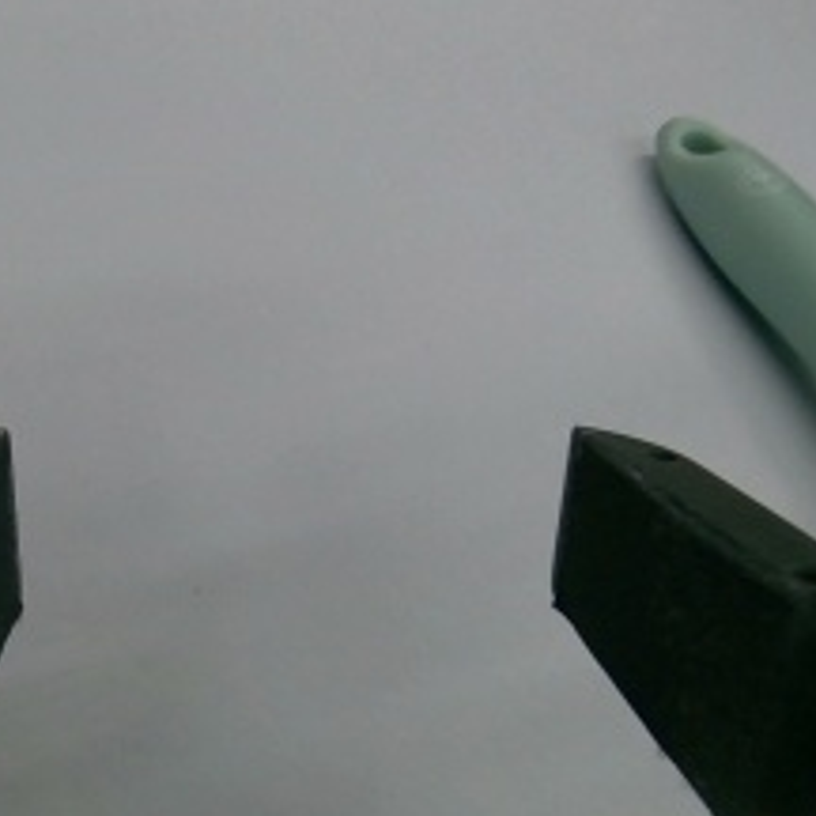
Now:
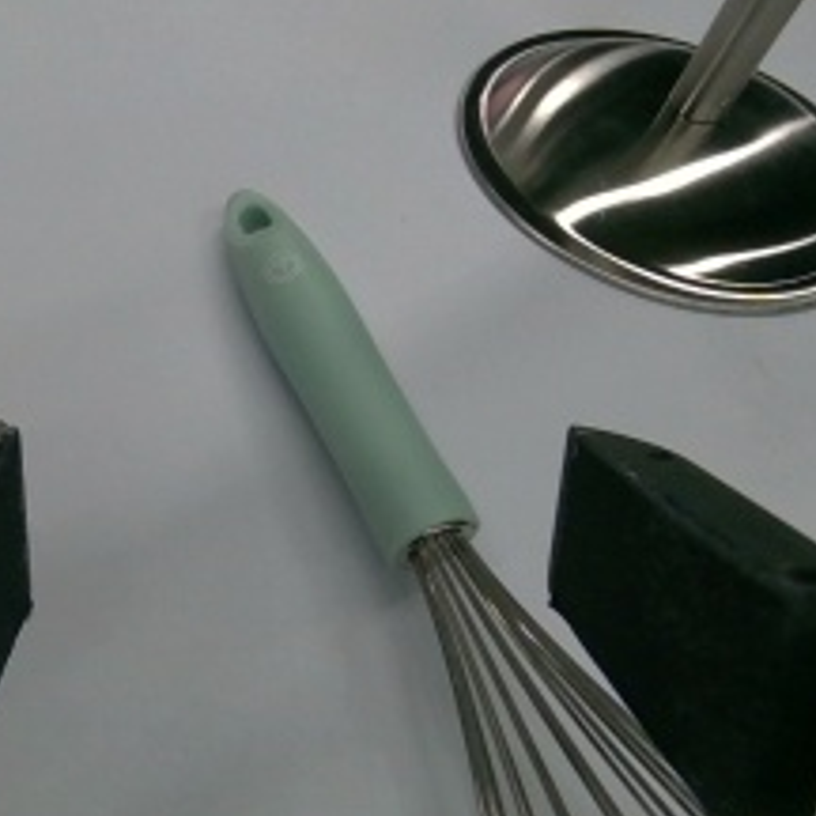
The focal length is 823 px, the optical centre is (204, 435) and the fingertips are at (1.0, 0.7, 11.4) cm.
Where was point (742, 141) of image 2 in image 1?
out of view
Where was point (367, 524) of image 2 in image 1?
out of view
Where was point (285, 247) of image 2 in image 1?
[753, 166]
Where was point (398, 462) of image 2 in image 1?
out of view
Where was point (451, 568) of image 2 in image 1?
out of view
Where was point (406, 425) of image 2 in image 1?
out of view
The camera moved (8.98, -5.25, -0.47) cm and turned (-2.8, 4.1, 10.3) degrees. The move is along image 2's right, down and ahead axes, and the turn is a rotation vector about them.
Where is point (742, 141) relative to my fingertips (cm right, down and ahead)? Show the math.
Match in image 1: out of view, so can't triangulate
Depth by eye ~ 28.1 cm
Right of the camera ~ 18.6 cm
Down from the camera ~ -10.1 cm
From the fingertips = (right, down, depth) - fingertips = (18.6, -10.1, 28.1) - (1.0, 0.7, 11.4) = (17.6, -10.8, 16.7) cm
Between the fingers? no
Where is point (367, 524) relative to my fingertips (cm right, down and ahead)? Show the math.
Match in image 1: out of view, so can't triangulate
Depth by eye ~ 18.6 cm
Right of the camera = (x - centre x) * depth / focal length = (367 - 204) * 18.6 / 823 = 3.7 cm
Down from the camera = (y - centre y) * depth / focal length = (524 - 435) * 18.6 / 823 = 2.0 cm
From the fingertips = (right, down, depth) - fingertips = (3.7, 2.0, 18.6) - (1.0, 0.7, 11.4) = (2.7, 1.3, 7.2) cm
Between the fingers? no
